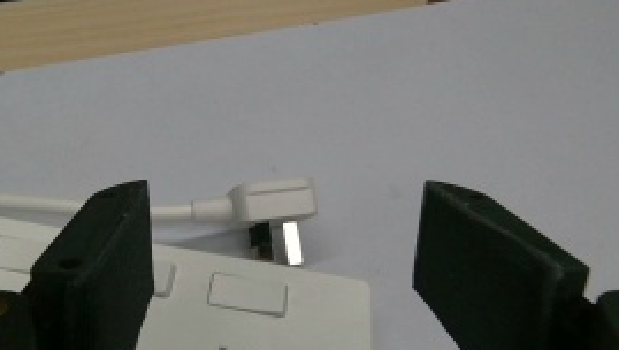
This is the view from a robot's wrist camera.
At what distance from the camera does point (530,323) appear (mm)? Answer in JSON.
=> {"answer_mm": 79}
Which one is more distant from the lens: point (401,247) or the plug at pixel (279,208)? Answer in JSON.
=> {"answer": "point (401,247)"}
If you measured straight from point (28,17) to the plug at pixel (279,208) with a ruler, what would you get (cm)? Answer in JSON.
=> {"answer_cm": 25.6}
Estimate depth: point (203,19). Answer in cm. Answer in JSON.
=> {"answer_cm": 36.4}
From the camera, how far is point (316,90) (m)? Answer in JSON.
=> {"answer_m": 0.304}
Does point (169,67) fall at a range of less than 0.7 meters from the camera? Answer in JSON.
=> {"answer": true}
